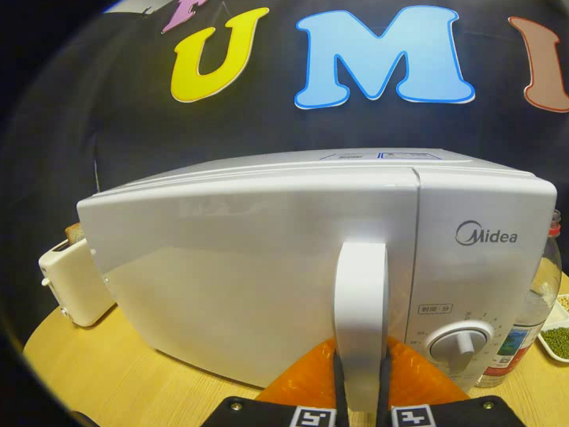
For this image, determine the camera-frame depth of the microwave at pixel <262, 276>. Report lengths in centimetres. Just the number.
13.3
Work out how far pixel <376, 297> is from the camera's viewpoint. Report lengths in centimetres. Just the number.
9.0
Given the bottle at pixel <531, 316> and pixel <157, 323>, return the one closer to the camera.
bottle at pixel <531, 316>
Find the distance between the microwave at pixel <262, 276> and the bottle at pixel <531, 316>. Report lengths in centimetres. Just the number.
19.1
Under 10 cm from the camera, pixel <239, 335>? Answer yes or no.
No
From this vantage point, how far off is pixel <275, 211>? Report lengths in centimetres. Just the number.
11.8
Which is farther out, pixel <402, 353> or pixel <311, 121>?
pixel <311, 121>
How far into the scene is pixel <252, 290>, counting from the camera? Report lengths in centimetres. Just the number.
14.0
